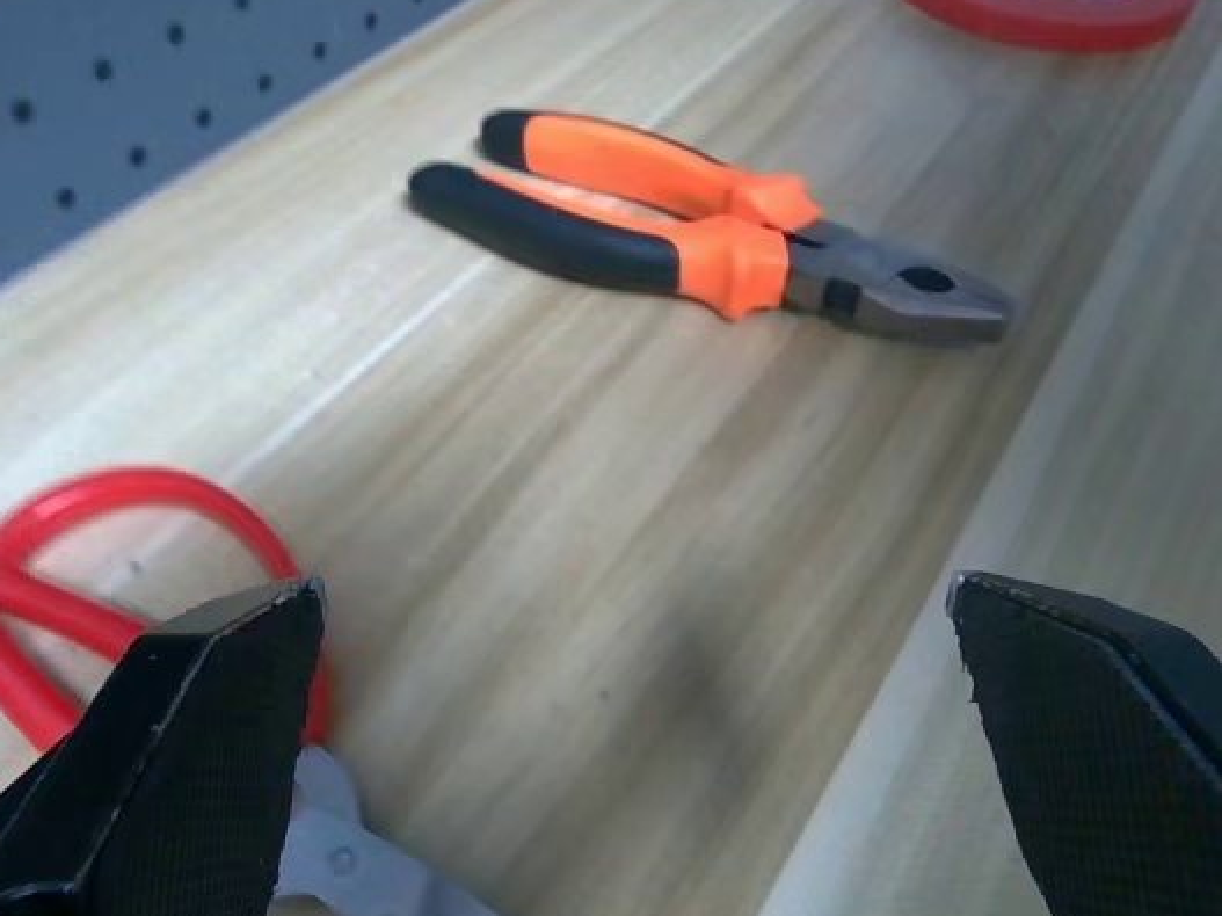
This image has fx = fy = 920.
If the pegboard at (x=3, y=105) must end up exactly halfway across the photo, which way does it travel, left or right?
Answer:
right
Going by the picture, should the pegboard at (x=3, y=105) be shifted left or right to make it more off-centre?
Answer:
left
